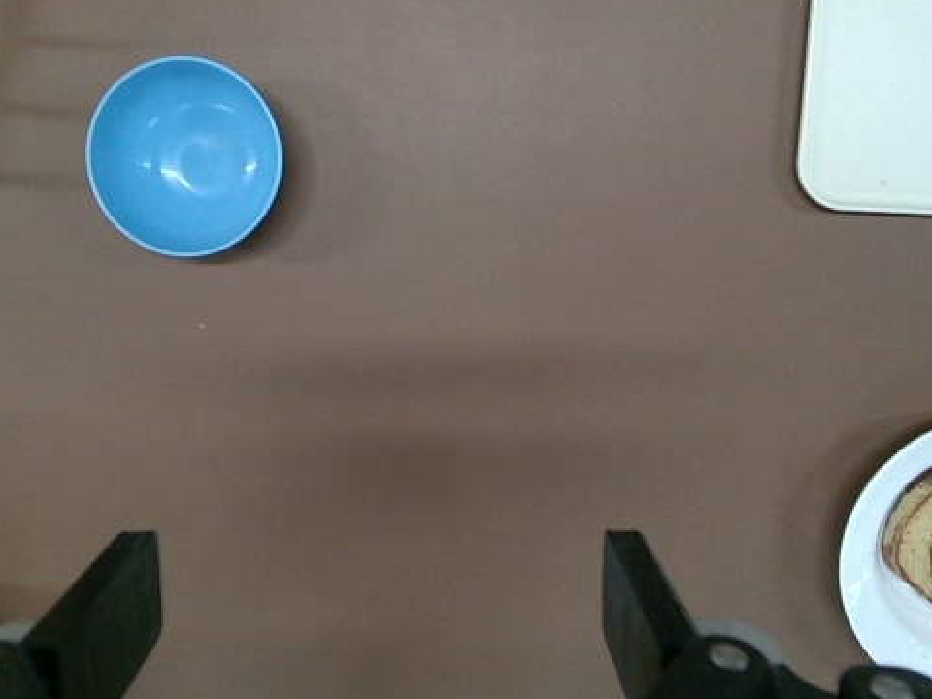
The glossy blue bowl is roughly 5.4in across.
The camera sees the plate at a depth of 21.3in.
